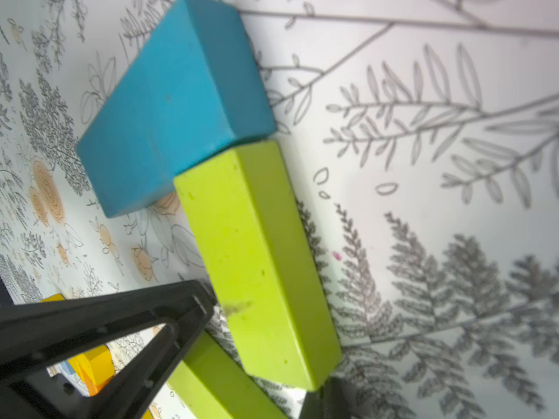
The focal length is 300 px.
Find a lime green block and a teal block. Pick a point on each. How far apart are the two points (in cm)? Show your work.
Lime green block: pixel (237, 196), depth ≈ 6.8 cm
Teal block: pixel (186, 104), depth ≈ 6.8 cm
Difference across the image ≈ 2.3 cm
Depth difference = 6.8 - 6.8 = 0.0 cm
Total distance = √(difference across the image² + depth difference²) = √(2.3² + 0.0²) = 2.3 cm
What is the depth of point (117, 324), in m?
0.099
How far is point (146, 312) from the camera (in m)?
0.104
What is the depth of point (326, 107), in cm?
6.5
